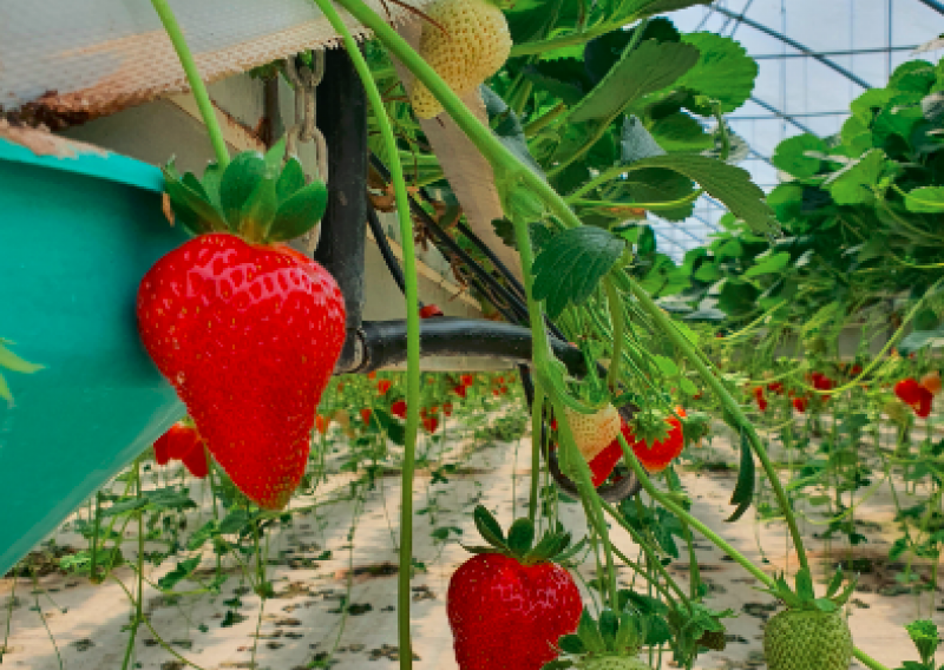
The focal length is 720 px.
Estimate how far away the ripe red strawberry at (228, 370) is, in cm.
15.6
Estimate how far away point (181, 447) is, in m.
0.84
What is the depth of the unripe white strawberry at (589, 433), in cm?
40.4
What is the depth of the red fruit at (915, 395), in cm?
202.1
